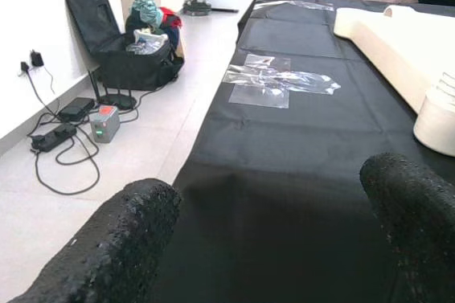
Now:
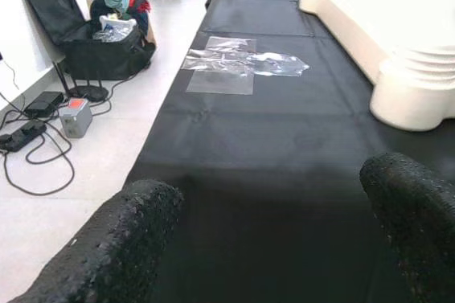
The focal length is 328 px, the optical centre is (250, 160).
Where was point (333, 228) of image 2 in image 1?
[361, 233]
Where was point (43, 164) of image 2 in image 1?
[71, 165]
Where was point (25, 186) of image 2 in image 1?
[53, 185]
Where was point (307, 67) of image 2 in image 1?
[338, 86]
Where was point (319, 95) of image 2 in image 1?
[350, 112]
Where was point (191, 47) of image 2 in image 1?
[231, 63]
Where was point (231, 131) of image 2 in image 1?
[270, 139]
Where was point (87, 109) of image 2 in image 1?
[116, 116]
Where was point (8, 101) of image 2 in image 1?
[44, 104]
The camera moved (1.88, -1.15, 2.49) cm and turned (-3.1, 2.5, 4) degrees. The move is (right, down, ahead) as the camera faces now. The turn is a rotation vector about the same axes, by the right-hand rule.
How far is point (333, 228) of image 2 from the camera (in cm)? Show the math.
Match in image 1: (361, 233)
Lens distortion: small
Corrected for the turn = (361, 233) rotated by (3.1, -2.5, -4) degrees = (348, 207)
Parallax in y = 207 - 228 = -21 px
Pixels from centre = 207 - 160 = 47 px
Depth = (focal length * move down - pixels from centre * move ahead) / parallax = (328 * (-1.15) - 47 * 2.49) / (-21) = (-377.2 - 117.03) / (-21) = -494.23 / (-21) = 23.5 cm
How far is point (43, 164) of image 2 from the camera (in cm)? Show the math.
Match in image 1: (71, 165)
Lens distortion: small
Corrected for the turn = (71, 165) rotated by (3.1, -2.5, -4) degrees = (52, 160)
Parallax in x = 52 - 43 = 9 px, too small to triangulate
Estimated depth ≈ 118.5 cm
